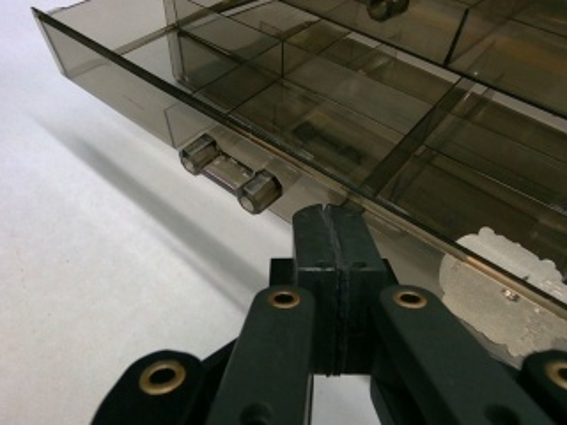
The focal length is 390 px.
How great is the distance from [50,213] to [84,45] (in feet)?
0.236

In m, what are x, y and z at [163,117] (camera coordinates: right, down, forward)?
(-0.041, -0.033, 0.134)

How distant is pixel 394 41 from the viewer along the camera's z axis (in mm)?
130

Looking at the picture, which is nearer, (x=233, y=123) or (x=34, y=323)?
(x=233, y=123)

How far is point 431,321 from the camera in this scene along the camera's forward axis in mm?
62

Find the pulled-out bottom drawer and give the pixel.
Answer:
[342,133]

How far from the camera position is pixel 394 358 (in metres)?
0.060

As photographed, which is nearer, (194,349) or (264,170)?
(264,170)

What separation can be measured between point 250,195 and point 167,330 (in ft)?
0.211

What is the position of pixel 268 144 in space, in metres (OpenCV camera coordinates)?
(-0.004, -0.017, 0.097)

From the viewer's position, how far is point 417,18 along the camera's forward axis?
122 mm

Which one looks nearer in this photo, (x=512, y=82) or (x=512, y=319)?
(x=512, y=319)

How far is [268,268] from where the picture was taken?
15.3cm

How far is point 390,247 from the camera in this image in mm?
89

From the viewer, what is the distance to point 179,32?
0.193 m

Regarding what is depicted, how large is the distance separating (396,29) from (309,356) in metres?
0.115

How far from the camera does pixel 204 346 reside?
0.131 meters
